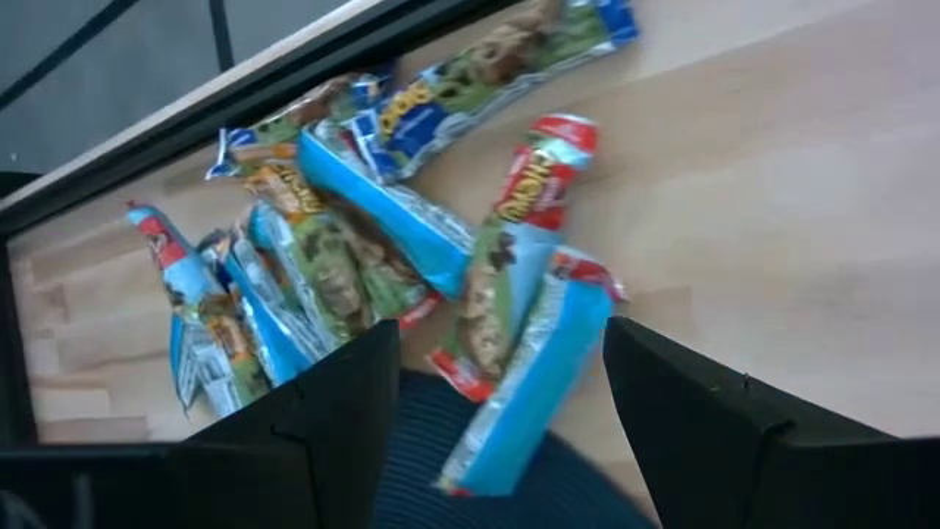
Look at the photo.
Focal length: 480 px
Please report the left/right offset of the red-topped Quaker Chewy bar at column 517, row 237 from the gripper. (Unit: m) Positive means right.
+0.011
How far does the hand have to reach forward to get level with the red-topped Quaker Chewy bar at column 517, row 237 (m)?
0.101
